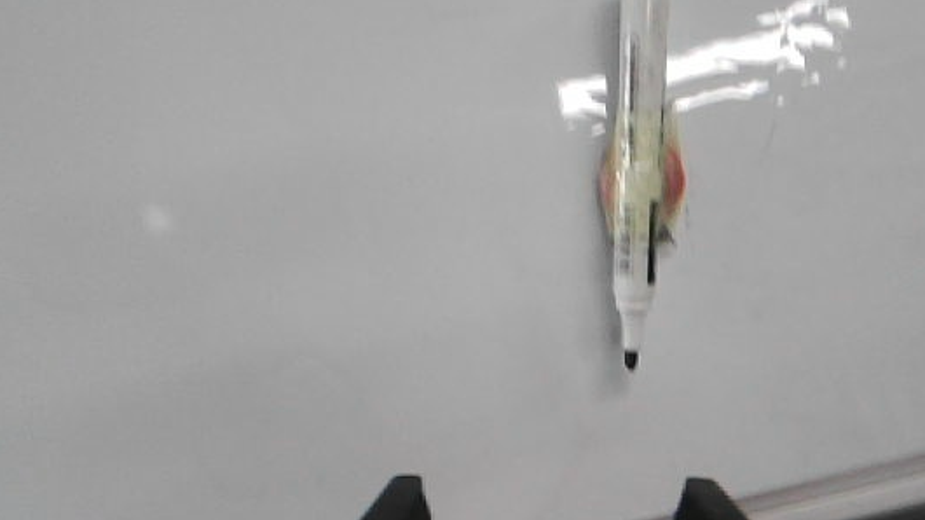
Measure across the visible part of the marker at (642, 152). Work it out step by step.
Real size ≈ 2.4 cm
Endpoints: (608, 152), (678, 152)
Apparent size = 678 - 608 = 70 px
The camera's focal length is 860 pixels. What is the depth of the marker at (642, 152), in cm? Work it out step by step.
Depth = focal length * real size / apparent size = 860 * 2.4 / 70 = 29.5 cm
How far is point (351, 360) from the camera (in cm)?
31.1
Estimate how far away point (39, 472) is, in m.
0.314
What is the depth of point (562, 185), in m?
0.303
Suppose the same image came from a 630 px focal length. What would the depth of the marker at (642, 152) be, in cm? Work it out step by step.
Depth = focal length * real size / apparent size = 630 * 2.4 / 70 = 21.6 cm
